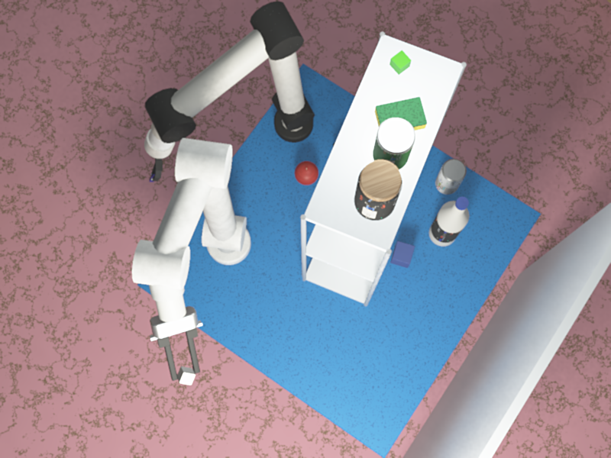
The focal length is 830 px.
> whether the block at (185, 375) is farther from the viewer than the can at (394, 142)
Yes
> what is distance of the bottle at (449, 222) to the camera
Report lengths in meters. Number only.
2.09
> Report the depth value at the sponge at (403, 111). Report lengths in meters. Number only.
1.66
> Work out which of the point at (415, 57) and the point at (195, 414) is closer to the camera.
point at (415, 57)
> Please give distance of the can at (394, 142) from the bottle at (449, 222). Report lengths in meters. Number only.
0.59
